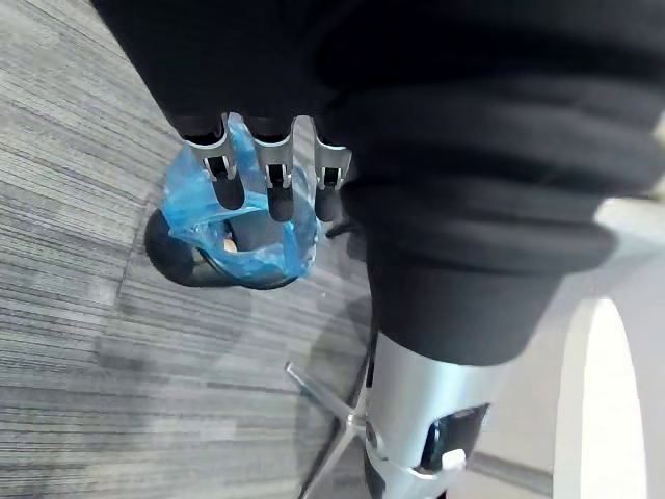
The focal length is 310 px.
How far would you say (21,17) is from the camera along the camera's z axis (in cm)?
44.0

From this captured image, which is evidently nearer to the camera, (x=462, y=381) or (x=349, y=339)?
(x=462, y=381)

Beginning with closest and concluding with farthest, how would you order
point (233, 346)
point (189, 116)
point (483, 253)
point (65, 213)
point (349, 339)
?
point (483, 253) < point (189, 116) < point (65, 213) < point (233, 346) < point (349, 339)

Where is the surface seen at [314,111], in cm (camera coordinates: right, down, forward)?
(-0.6, -3.4, 7.2)

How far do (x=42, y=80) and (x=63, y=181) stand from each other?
14.9cm

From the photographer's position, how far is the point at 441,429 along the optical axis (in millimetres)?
86

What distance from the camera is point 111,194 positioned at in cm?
49.0

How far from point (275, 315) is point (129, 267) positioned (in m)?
0.289

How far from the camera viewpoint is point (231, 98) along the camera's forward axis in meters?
0.075

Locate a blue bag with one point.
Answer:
[267,235]

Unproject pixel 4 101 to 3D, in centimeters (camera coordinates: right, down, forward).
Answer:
(-45.7, -21.6, 41.9)

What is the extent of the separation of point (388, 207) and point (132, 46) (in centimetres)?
6.2

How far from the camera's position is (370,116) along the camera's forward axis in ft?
0.203

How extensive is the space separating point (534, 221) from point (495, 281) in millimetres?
14

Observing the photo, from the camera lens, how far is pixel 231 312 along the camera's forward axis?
24.46 inches

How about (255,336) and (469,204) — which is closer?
(469,204)

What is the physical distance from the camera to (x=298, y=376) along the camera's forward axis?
709 millimetres

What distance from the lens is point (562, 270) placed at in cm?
6.9
